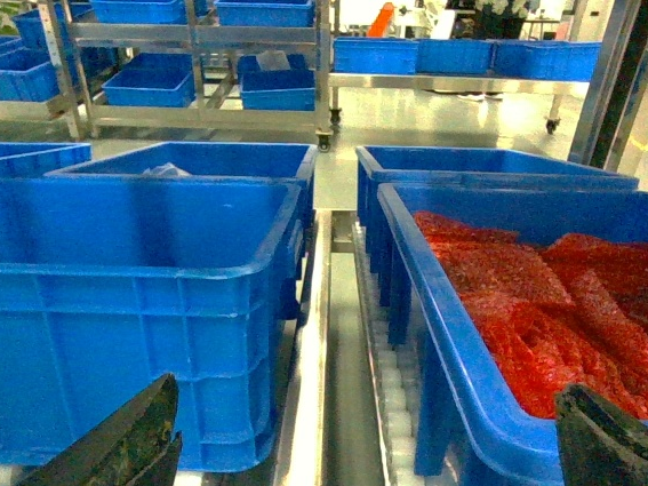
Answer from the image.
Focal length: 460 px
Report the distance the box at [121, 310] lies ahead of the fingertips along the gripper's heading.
Roughly 17 cm.
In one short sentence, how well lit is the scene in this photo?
The scene is brightly lit, with shiny reflections on the metal surfaces.
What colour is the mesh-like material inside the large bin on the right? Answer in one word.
Red
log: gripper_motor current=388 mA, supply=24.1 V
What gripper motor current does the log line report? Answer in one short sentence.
The gripper motor current is 388 mA.
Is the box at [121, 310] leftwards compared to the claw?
Yes.
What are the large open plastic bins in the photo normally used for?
Storing and carrying items
